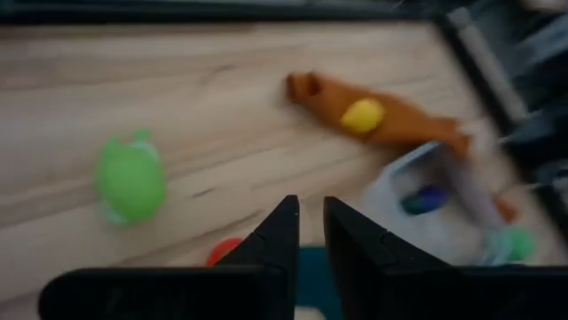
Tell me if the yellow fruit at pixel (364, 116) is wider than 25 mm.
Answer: yes
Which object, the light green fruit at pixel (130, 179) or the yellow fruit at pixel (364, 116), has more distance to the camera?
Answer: Probably the yellow fruit.
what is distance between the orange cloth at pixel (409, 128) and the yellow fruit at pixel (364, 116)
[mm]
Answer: roughly 67 mm
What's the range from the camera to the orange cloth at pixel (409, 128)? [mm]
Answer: Close to 395 mm.
